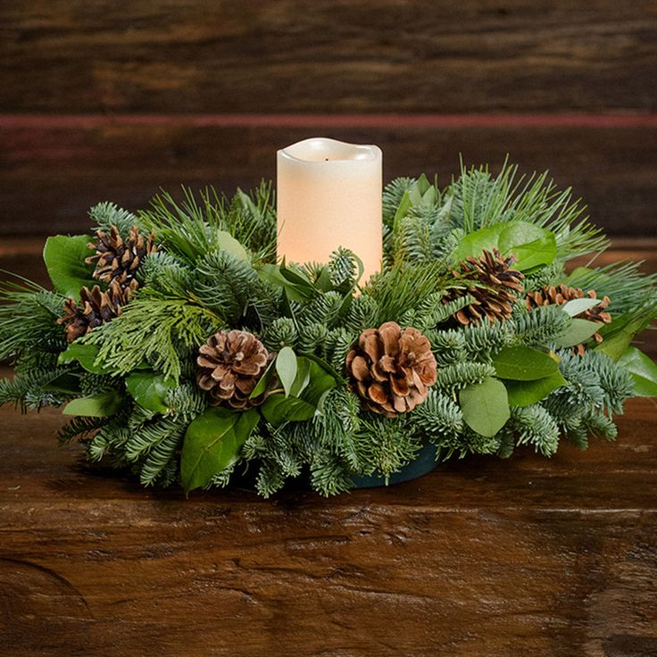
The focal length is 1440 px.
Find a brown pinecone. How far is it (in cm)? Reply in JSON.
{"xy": [392, 369], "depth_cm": 96.7}
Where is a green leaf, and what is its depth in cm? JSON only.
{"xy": [511, 243], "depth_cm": 108.1}
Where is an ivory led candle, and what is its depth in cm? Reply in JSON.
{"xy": [330, 202], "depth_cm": 106.7}
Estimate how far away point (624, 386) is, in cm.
103.0
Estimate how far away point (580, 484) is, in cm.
105.3
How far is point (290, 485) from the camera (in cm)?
103.3
